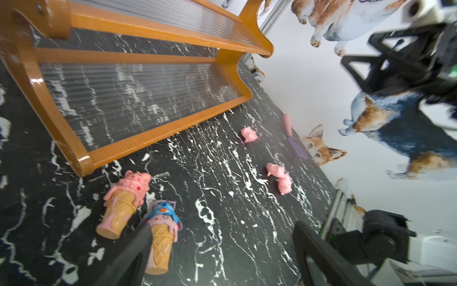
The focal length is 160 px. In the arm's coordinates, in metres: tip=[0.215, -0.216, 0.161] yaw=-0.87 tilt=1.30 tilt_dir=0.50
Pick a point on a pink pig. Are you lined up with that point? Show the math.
Pink pig: pixel (248, 133)
Spot straight below the gripper: (158, 261)
Offset right in the image: about 0.166 m
Offset up in the image: about 0.277 m
Image right, in the arm's axes = (cos(yaw), sin(yaw)) = (cos(-0.87), sin(-0.87)) = (0.645, -0.764)
Image up, in the arm's axes = (-sin(yaw), cos(yaw)) = (0.764, 0.645)
Move = offset right * image right + offset up * image up = 0.166 * (0.645, -0.764) + 0.277 * (0.764, 0.645) = (0.319, 0.052) m
Goal = tip + move = (0.215, -0.216) + (0.319, 0.052) = (0.534, -0.164) m
Length of the move = sqrt(0.319^2 + 0.052^2) = 0.323 m
Lined up (within 0.02 m)? 0.323 >= 0.02, so no
